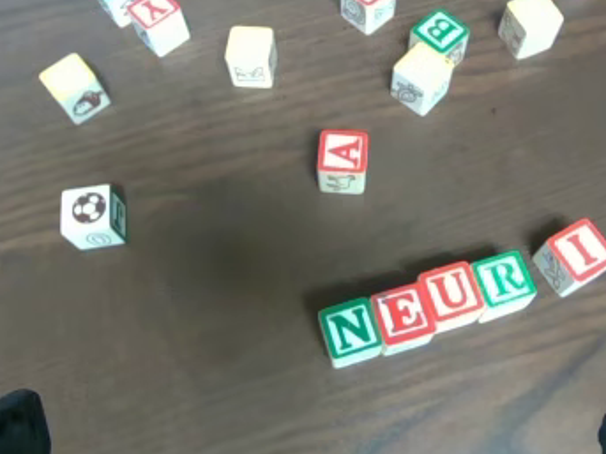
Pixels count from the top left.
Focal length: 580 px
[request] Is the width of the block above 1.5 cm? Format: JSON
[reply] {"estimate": true}
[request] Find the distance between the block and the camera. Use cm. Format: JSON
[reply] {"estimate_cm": 35.6}
